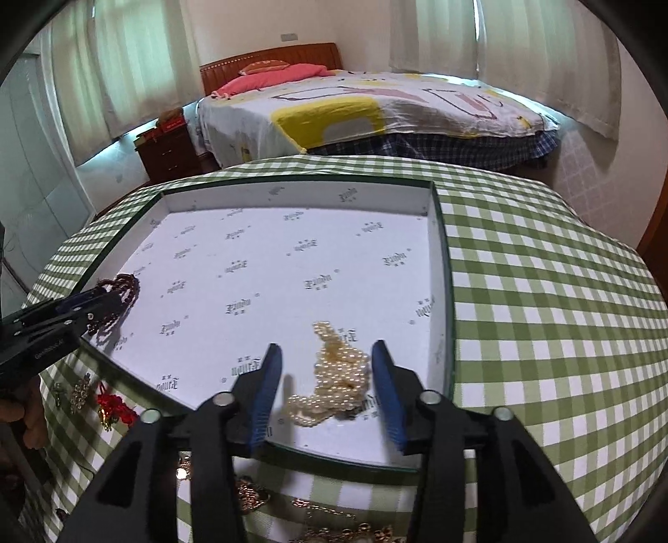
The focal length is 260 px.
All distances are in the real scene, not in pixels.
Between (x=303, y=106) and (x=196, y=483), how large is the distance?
19.61 inches

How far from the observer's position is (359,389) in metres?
0.11

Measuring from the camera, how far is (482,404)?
0.362ft

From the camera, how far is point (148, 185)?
186.7 centimetres

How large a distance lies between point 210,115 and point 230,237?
1.31 m

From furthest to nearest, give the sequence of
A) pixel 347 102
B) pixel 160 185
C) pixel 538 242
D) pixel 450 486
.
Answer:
pixel 160 185 → pixel 347 102 → pixel 538 242 → pixel 450 486

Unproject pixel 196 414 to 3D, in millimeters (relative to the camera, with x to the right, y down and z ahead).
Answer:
(-41, 41, 67)

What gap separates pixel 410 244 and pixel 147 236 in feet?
1.01

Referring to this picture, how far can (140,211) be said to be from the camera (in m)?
0.25

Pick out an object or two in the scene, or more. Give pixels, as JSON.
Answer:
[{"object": "pearl strand", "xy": [334, 375]}]

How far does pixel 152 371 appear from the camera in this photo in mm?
145

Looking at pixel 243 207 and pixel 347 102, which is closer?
pixel 243 207

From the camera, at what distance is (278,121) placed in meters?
0.36

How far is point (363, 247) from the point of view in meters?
0.20

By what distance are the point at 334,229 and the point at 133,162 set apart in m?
2.54

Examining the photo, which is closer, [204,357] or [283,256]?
[204,357]

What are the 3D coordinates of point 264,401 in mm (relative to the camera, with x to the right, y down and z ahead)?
(-22, 42, 86)

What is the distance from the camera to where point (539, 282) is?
155mm
